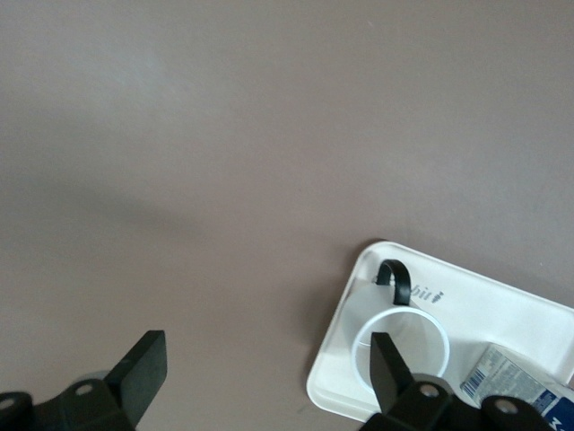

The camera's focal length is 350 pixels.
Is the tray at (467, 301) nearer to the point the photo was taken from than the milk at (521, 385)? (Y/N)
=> N
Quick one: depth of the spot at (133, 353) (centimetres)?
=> 12.8
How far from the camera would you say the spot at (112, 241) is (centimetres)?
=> 38.6
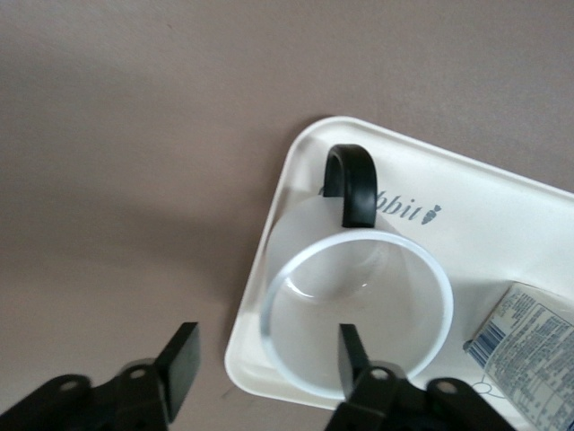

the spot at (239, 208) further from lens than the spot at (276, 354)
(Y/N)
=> Y
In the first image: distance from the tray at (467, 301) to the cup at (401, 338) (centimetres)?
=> 9.2
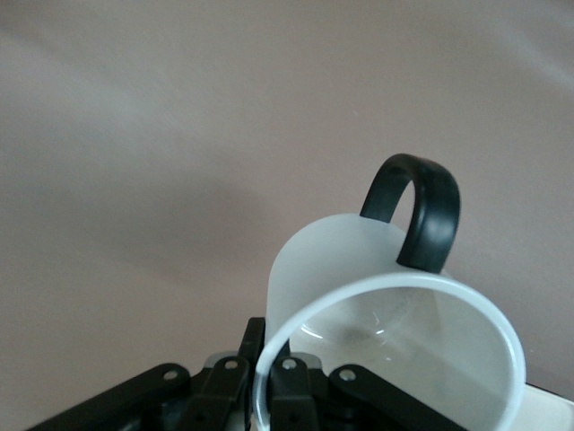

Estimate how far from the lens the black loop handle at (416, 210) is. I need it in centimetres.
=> 11.1
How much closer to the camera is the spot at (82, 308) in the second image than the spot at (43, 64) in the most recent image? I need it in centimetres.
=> 9.1
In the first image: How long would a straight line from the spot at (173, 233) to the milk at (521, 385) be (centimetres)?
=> 40.2
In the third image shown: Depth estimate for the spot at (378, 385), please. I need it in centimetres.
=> 10.6
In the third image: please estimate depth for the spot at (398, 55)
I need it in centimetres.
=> 36.0
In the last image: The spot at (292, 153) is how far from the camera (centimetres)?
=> 36.4
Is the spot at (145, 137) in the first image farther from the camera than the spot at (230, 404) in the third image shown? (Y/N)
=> Y
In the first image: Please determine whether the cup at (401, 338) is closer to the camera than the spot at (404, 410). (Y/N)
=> N
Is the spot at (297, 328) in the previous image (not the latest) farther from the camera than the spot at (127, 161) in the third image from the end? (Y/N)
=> N
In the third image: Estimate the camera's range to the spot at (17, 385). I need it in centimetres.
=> 37.1
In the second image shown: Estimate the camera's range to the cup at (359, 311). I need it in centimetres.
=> 23.6
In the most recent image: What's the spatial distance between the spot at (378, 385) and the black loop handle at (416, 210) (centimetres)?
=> 5.5
